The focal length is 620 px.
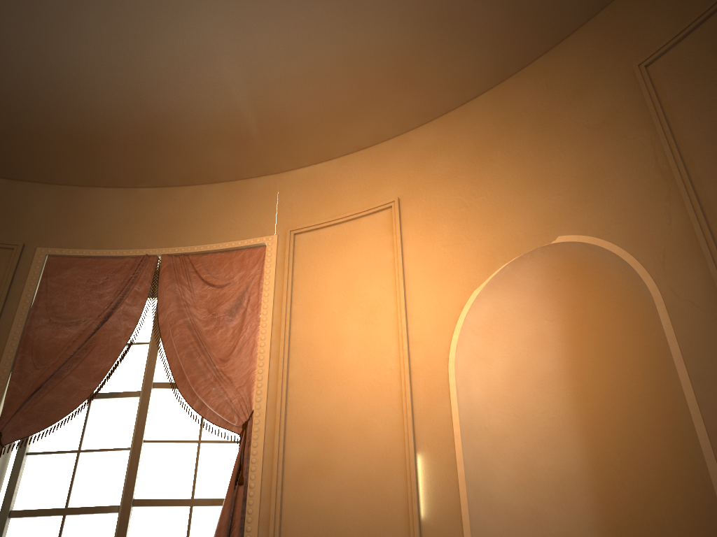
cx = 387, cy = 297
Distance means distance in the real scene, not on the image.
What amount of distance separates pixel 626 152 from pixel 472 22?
3.43 ft

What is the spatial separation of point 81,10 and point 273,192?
4.49 ft

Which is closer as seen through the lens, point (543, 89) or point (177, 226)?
point (543, 89)

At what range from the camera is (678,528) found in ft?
7.74

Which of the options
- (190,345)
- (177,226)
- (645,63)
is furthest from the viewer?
(177,226)

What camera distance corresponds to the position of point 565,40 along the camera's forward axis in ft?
10.4

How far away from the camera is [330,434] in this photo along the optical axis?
9.54 feet

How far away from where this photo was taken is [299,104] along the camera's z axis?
346 cm

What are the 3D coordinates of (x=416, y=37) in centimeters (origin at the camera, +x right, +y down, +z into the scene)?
(15, -131, 313)

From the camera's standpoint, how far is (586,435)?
9.08ft

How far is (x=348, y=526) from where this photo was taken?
105 inches

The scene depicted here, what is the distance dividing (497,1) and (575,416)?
78.6 inches

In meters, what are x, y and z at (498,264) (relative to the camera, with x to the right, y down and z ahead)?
(0.52, -0.15, 2.89)

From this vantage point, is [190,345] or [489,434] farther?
[190,345]

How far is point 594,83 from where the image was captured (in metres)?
2.92

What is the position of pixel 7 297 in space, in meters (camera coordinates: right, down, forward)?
(-2.12, 0.00, 3.47)

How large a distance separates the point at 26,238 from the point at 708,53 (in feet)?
12.1

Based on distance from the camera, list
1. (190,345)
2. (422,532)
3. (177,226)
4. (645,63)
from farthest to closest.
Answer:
(177,226), (190,345), (645,63), (422,532)

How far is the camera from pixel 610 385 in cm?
279

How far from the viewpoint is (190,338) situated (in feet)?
11.1

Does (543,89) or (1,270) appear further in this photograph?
(1,270)

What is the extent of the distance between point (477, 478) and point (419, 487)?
0.25 metres

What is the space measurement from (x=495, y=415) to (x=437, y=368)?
340 millimetres
